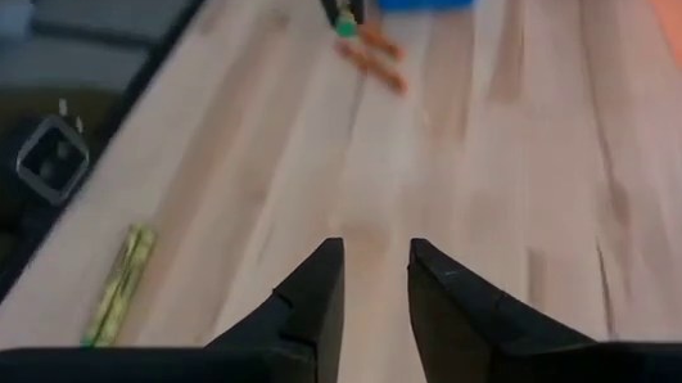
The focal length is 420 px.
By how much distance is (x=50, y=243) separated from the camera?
0.281 meters

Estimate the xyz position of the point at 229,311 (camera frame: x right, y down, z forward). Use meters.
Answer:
(-0.067, 0.072, 0.250)

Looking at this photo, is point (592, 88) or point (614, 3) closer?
point (592, 88)

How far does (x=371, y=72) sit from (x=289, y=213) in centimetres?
15.4

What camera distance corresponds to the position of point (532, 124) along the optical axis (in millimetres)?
321

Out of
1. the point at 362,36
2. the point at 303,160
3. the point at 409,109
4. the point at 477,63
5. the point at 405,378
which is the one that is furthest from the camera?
the point at 362,36

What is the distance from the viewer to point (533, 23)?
0.391 metres

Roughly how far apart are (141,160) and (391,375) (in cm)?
23.7

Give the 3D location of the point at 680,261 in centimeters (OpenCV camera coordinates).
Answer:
(21.0, 4.3, 25.3)

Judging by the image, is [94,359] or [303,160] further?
[303,160]

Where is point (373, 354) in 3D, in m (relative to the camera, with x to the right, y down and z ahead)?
(0.018, 0.091, 0.233)

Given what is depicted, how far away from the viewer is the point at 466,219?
27.8 cm

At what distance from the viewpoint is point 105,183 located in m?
0.308

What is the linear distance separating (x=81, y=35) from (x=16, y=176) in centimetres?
22.6

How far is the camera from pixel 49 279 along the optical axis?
266 mm

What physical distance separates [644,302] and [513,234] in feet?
0.267

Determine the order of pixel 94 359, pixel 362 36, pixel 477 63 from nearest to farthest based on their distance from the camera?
1. pixel 94 359
2. pixel 477 63
3. pixel 362 36

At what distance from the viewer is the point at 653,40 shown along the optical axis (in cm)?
36.9

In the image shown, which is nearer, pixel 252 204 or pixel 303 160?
pixel 252 204

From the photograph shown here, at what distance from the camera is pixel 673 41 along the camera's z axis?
0.365 meters

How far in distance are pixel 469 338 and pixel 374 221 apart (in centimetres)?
21.2

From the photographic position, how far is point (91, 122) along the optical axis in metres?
0.340

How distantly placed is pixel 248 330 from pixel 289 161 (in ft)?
0.839
